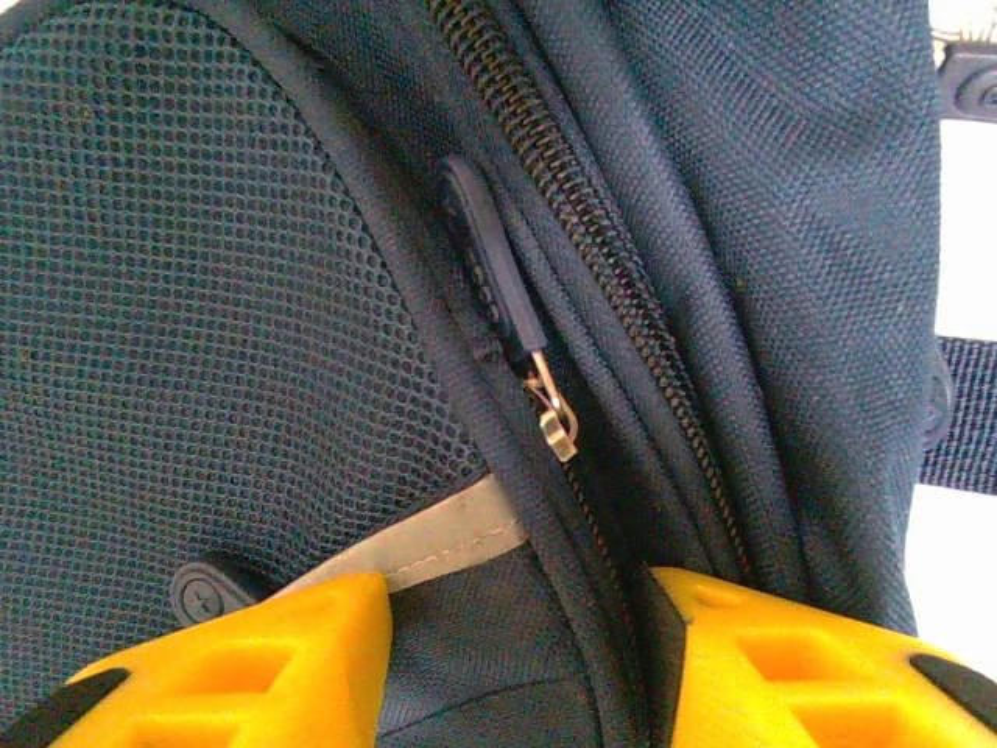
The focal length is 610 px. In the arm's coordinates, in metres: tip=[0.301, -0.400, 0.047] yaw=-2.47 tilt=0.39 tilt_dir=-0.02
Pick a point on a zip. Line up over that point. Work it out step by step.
Zip: at (479, 45)
Where the gripper would land: (515, 597)
Gap right in the picture: about -0.002 m
Gap up in the picture: about 0.077 m
Picture right, in the arm's axes = (cos(yaw), sin(yaw)) = (cos(-2.47), sin(-2.47)) = (-0.783, -0.622)
Picture up, in the arm's axes = (-sin(yaw), cos(yaw)) = (0.622, -0.783)
Move = gap right * picture right + gap up * picture up = -0.002 * (-0.783, -0.622) + 0.077 * (0.622, -0.783) = (0.049, -0.059) m
New position = tip + move = (0.301, -0.400) + (0.049, -0.059) = (0.350, -0.459) m
Distance to move = sqrt(0.049^2 + (-0.059)^2) = 0.077 m
Already lined up (within 0.02 m)? 0.077 >= 0.02, so no
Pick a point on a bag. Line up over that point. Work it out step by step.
Bag: at (265, 203)
Where the gripper would land: (515, 597)
Gap right in the picture: about -0.031 m
Gap up in the picture: about 0.059 m
Picture right, in the arm's axes = (cos(yaw), sin(yaw)) = (cos(-2.47), sin(-2.47)) = (-0.783, -0.622)
Picture up, in the arm's axes = (-sin(yaw), cos(yaw)) = (0.622, -0.783)
Move = gap right * picture right + gap up * picture up = -0.031 * (-0.783, -0.622) + 0.059 * (0.622, -0.783) = (0.061, -0.027) m
New position = tip + move = (0.301, -0.400) + (0.061, -0.027) = (0.362, -0.427) m
Distance to move = sqrt(0.061^2 + (-0.027)^2) = 0.067 m
Already lined up (within 0.02 m)? 0.067 >= 0.02, so no
